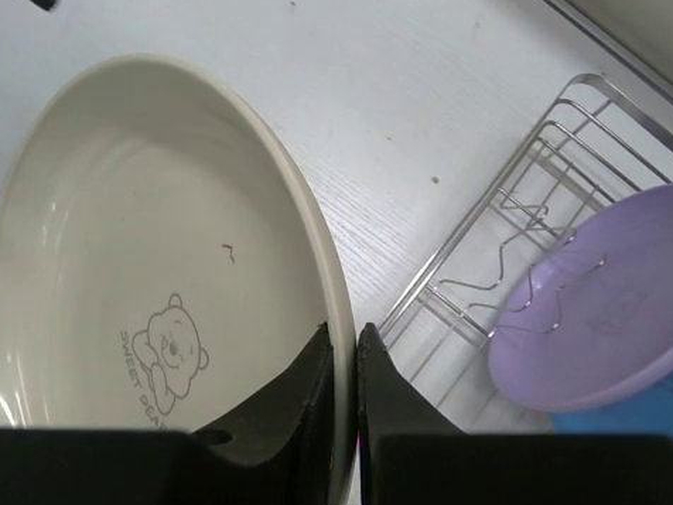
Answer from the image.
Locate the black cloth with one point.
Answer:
I'd need a view that shows the black cloth, and this one doesn't.
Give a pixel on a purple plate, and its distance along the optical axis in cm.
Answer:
<614, 294>, 38.3 cm
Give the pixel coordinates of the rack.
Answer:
<487, 252>
